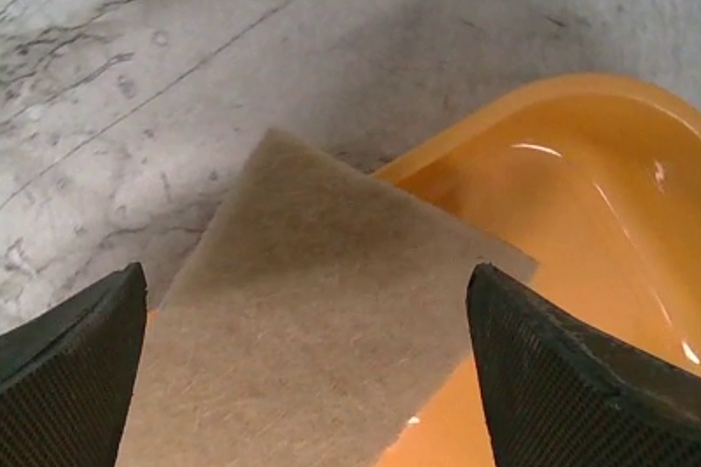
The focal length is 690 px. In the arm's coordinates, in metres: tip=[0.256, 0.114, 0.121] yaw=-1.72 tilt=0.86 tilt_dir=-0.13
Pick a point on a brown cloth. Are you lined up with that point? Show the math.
Brown cloth: pixel (310, 324)
Spot straight below the gripper: (299, 270)
Gap right in the picture ≈ 0.002 m
Gap up in the picture ≈ -0.016 m
Picture right, in the arm's axes = (cos(yaw), sin(yaw)) = (cos(-1.72), sin(-1.72)) = (-0.149, -0.989)
Picture up, in the arm's axes = (-sin(yaw), cos(yaw)) = (0.989, -0.149)
Move = gap right × picture right + gap up × picture up = 0.002 × (-0.149, -0.989) + (-0.016) × (0.989, -0.149) = (-0.016, 0.000) m
New position = tip + move = (0.256, 0.114) + (-0.016, 0.000) = (0.240, 0.114) m
Length of the move = √((-0.016)² + 0.000²) = 0.016 m
Lined up (within 0.02 m)? 0.016 < 0.02, so yes
